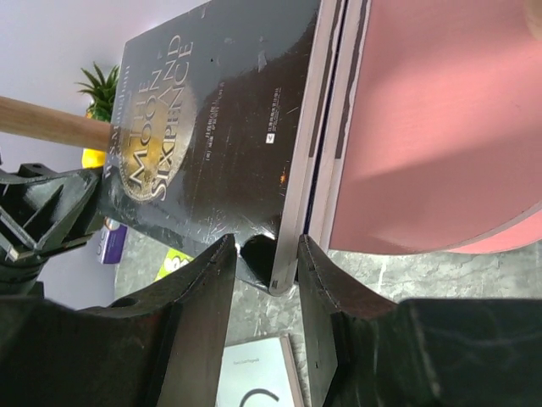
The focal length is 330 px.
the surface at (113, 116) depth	0.289 m
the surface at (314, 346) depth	0.084 m
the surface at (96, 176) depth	0.285 m
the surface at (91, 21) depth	0.511 m
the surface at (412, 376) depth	0.032 m
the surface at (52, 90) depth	0.668 m
